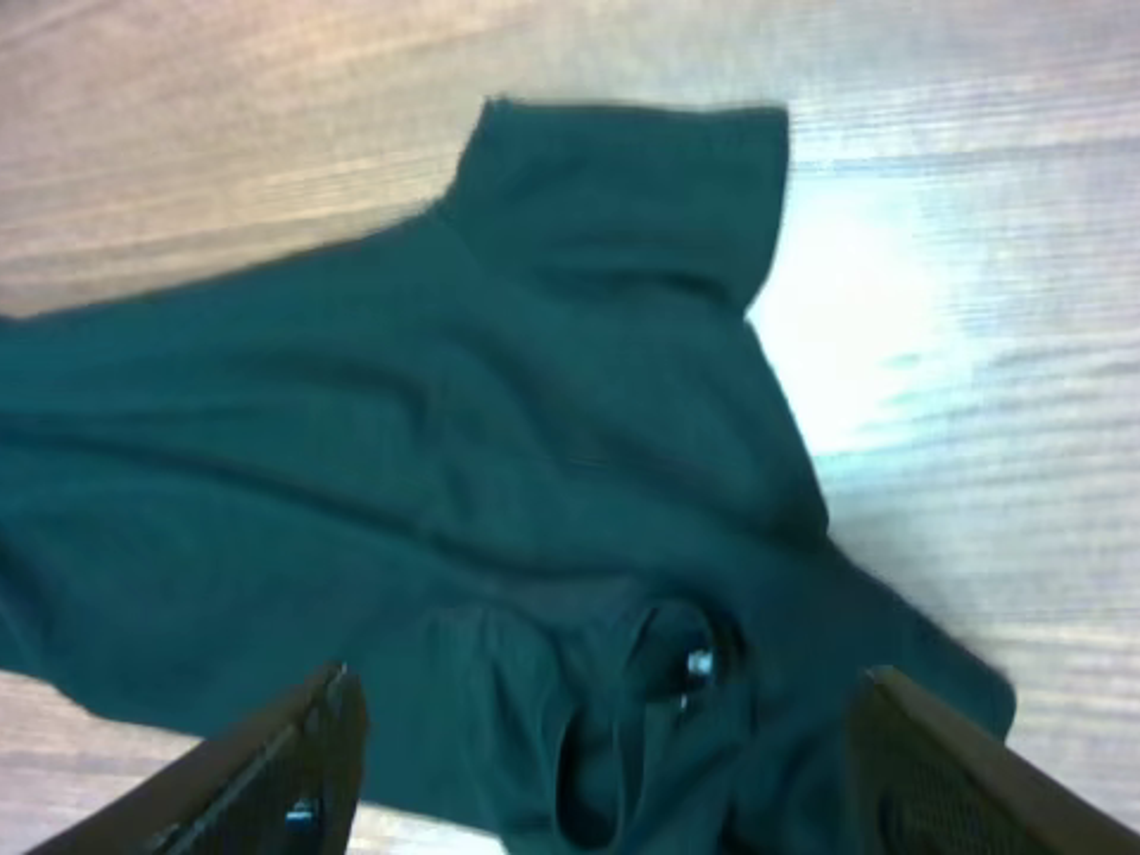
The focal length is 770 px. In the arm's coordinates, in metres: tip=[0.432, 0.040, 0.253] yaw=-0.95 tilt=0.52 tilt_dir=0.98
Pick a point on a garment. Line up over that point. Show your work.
Garment: pixel (409, 452)
Where the gripper would land: (717, 535)
Offset right in the picture ≈ -0.152 m
Offset up in the picture ≈ 0.036 m
Picture right, in the arm's axes = (cos(yaw), sin(yaw)) = (cos(-0.95), sin(-0.95)) = (0.582, -0.813)
Picture up, in the arm's axes = (-sin(yaw), cos(yaw)) = (0.813, 0.582)
Move = offset right × picture right + offset up × picture up = -0.152 × (0.582, -0.813) + 0.036 × (0.813, 0.582) = (-0.059, 0.145) m
Target = tip + move = (0.432, 0.040) + (-0.059, 0.145) = (0.373, 0.185) m
Distance to move = √((-0.059)² + 0.145²) = 0.157 m
Lined up before the move (within 0.02 m)? 0.157 ≥ 0.02, so no
